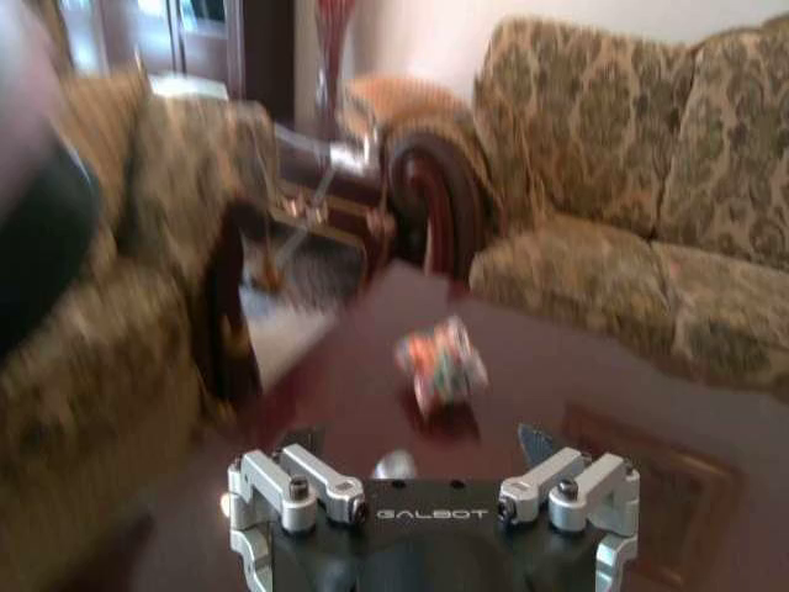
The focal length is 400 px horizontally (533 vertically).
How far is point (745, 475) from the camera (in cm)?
45.9
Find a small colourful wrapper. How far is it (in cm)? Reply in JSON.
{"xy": [440, 361], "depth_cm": 48.5}
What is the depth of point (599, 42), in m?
1.476
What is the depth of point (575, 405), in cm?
52.6
